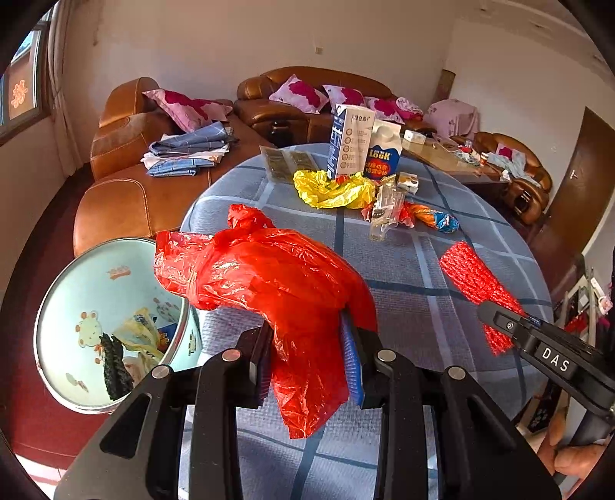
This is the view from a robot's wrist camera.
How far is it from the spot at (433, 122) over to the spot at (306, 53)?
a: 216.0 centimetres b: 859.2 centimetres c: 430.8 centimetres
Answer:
a
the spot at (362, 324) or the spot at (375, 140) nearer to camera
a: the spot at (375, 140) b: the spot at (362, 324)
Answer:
b
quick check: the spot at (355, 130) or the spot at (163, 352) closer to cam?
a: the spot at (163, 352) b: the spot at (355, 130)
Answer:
a
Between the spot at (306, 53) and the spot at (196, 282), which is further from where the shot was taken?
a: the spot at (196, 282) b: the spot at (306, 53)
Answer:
b
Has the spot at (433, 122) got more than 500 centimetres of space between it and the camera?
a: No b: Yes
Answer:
a
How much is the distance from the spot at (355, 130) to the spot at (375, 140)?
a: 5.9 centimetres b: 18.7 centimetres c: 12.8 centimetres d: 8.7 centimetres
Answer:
a
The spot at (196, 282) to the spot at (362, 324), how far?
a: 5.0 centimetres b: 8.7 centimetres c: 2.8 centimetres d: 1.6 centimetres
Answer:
b
